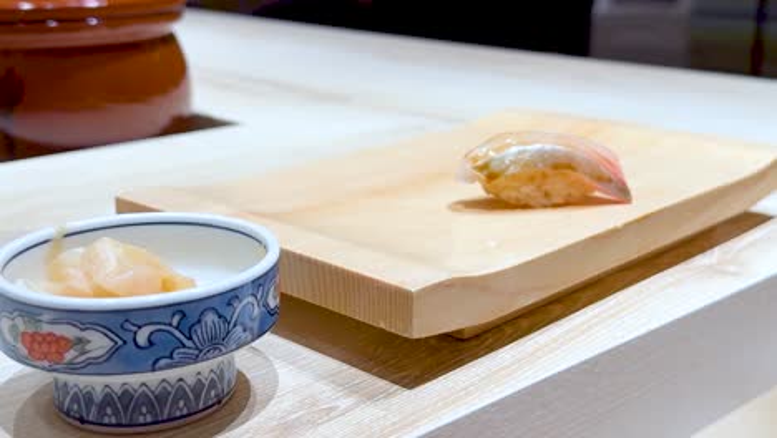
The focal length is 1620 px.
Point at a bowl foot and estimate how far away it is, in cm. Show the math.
Location: (145, 397)
Opposite edges: (57, 408), (233, 385)
Size in pixels = √((233 - 57)² + (408 - 385)²) = 177 px
True size ≈ 5.3 cm
Depth = focal length · true size / size in pixels = 1620 · 5.3 / 177 = 48.5 cm
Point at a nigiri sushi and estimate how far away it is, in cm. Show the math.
Location: (545, 170)
Opposite edges: (462, 163), (625, 178)
Size in pixels = √((625 - 462)² + (178 - 163)²) = 164 px
True size ≈ 6.1 cm
Depth = focal length · true size / size in pixels = 1620 · 6.1 / 164 = 60.3 cm
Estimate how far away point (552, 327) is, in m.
0.557
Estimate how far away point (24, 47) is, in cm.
79.5
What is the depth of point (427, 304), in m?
0.511
